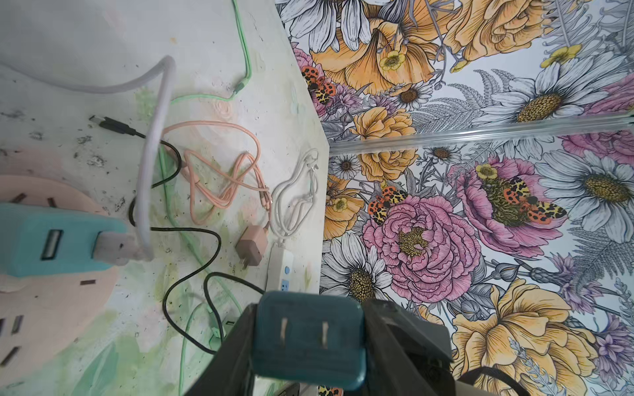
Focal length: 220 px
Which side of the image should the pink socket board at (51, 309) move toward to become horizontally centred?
right
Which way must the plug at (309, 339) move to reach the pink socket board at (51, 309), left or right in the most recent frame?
left
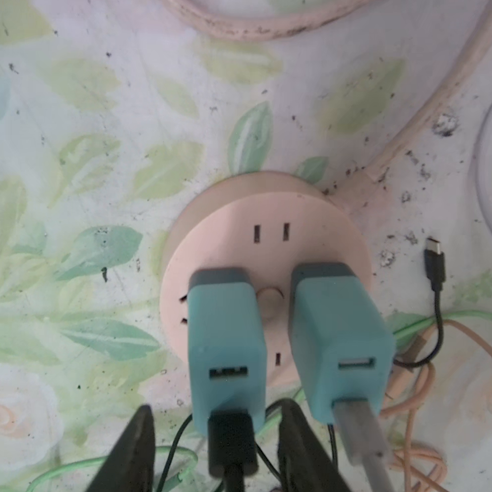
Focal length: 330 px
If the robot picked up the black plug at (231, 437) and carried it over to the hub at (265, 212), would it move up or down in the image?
up
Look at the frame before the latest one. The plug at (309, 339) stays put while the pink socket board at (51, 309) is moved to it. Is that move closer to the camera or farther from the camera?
closer
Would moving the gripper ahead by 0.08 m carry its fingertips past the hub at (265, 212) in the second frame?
yes
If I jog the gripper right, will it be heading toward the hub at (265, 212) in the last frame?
yes
